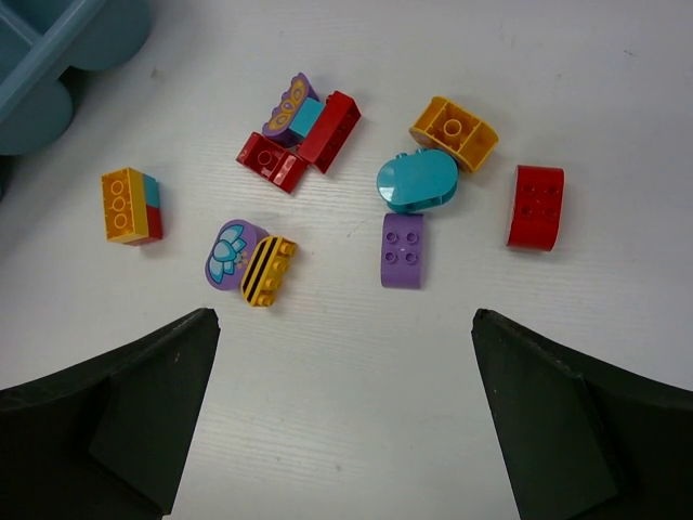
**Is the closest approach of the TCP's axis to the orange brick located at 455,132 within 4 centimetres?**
no

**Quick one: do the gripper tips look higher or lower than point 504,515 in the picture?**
higher

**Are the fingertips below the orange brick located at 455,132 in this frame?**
yes

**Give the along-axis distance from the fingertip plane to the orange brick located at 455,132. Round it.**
roughly 21 centimetres

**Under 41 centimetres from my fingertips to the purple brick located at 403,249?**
yes

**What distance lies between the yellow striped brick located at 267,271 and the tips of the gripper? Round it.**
roughly 21 centimetres

